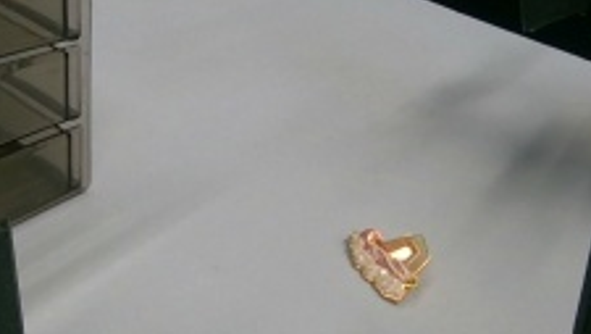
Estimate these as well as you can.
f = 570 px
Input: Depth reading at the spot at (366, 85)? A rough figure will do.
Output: 40 centimetres
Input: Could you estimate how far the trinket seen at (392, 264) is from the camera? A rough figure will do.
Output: 24 centimetres
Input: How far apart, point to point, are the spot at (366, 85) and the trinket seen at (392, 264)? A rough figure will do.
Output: 19 centimetres
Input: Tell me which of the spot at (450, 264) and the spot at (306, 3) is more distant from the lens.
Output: the spot at (306, 3)
